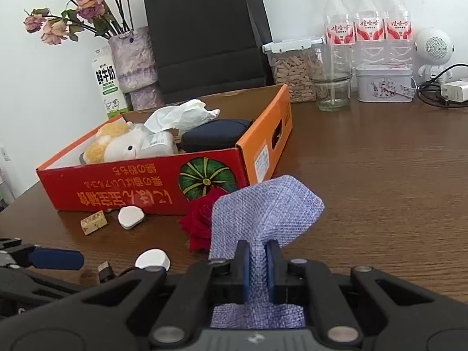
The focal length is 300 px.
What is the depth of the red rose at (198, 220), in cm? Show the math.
Actual size ≈ 4.9 cm
Endpoints: (189, 249), (206, 195)
Size in pixels = √((206 - 189)² + (249 - 195)²) = 57 px
Depth = focal length · actual size / size in pixels = 300 · 4.9 / 57 = 25.8 cm
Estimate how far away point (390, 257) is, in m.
0.197
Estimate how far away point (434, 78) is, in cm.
51.0
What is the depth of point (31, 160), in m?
1.191
